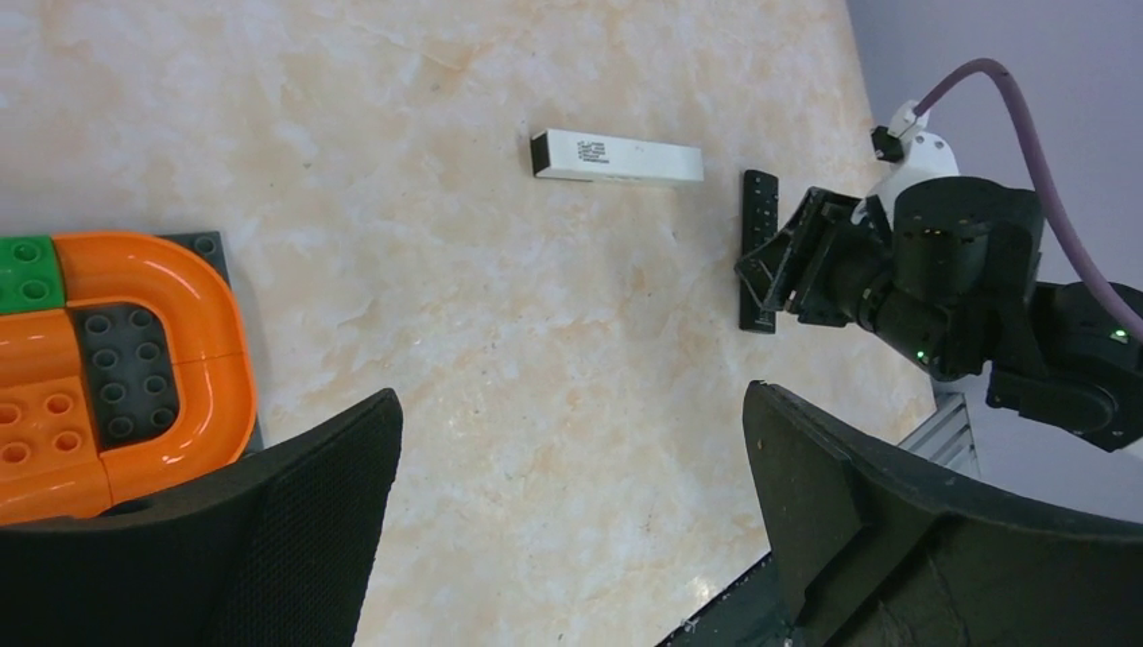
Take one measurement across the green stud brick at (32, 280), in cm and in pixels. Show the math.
Actual size ≈ 3.0 cm
Endpoints: (32, 237), (32, 310)
Size in pixels = 310 - 237 = 73 px
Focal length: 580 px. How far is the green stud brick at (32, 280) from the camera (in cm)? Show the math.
Depth = focal length * actual size / size in pixels = 580 * 3.0 / 73 = 23.8 cm
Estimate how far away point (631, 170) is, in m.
0.440
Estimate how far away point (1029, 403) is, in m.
0.316
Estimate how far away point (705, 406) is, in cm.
50.0
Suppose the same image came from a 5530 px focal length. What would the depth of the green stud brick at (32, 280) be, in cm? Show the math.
Depth = focal length * actual size / size in pixels = 5530 * 3.0 / 73 = 227.3 cm
